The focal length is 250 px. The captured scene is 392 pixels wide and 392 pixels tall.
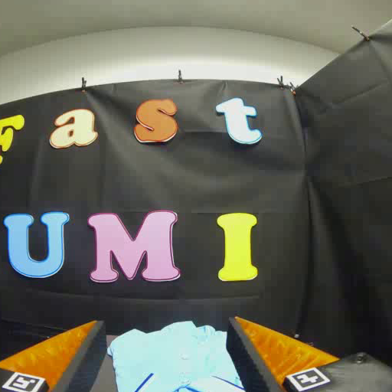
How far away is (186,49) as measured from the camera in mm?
1313

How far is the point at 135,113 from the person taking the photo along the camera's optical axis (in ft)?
3.530

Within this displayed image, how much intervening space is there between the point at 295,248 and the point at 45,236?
1027 millimetres

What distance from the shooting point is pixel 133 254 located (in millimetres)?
896

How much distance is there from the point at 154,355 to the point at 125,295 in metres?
0.491

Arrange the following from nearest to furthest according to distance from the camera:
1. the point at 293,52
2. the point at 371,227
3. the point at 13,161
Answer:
1. the point at 371,227
2. the point at 13,161
3. the point at 293,52

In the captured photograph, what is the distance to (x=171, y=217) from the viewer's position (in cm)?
94.8

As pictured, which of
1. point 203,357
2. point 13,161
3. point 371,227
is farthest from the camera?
point 13,161

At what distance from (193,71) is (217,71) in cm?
13.6

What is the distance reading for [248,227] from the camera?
3.139 feet

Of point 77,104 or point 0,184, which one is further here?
point 77,104

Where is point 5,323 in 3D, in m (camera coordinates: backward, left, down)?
(-0.709, 0.810, 0.619)

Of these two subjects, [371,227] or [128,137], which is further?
[128,137]

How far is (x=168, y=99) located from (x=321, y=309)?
4.068 feet

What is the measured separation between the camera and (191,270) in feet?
2.925

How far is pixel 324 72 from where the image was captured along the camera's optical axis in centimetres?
91.0

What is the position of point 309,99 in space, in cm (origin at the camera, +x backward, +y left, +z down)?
(-103.5, -55.2, -53.8)

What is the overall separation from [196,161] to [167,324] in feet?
2.450

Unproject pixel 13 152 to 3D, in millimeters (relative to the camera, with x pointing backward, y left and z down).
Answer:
(-981, 882, -270)

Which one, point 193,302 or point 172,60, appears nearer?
point 193,302

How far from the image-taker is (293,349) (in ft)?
0.315

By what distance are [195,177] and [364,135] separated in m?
0.705

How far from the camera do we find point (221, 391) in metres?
0.267
